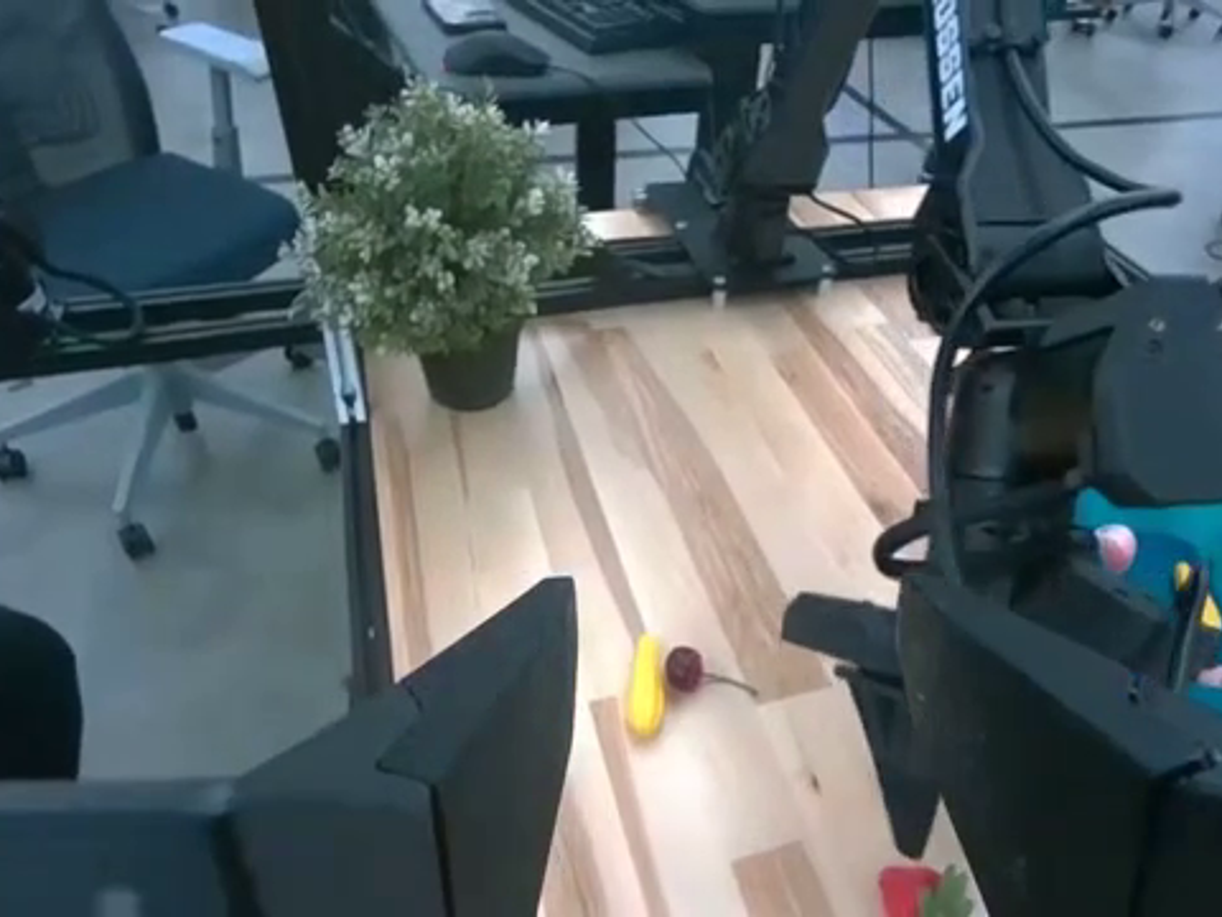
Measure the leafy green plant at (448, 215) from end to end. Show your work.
Physical size: about 16.1 cm
Edge pixels: (365, 346), (508, 123)
Apparent size = sqrt((508 - 365)^2 + (346 - 123)^2) = 265 px
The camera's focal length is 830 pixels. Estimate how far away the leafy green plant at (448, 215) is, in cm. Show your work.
Distance from the camera = focal length * physical size / apparent size = 830 * 16.1 / 265 = 50.4 cm
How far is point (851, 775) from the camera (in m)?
0.423
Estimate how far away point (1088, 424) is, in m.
0.283
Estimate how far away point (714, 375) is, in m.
0.673
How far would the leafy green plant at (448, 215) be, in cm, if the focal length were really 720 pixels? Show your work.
Distance from the camera = focal length * physical size / apparent size = 720 * 16.1 / 265 = 43.7 cm
